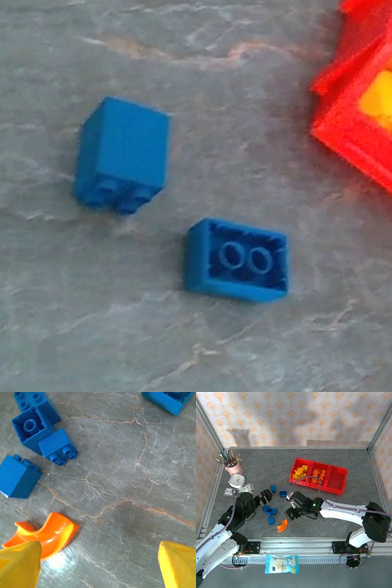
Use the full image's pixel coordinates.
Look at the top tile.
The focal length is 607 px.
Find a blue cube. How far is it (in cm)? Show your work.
Location: (120, 154)
Opposite edges: (115, 212), (129, 102)
Apparent span = sqrt((129 - 115)**2 + (212 - 102)**2) = 111 px
True span ~ 5.1 cm
Depth = focal length * true span / apparent span = 607 * 5.1 / 111 = 27.9 cm
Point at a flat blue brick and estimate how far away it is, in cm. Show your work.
Location: (235, 260)
Opposite edges: (186, 253), (288, 269)
Apparent span = sqrt((288 - 186)**2 + (269 - 253)**2) = 103 px
True span ~ 5.2 cm
Depth = focal length * true span / apparent span = 607 * 5.2 / 103 = 30.6 cm
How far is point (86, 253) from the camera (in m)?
0.271
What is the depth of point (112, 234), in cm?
28.2
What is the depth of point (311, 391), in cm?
31.3
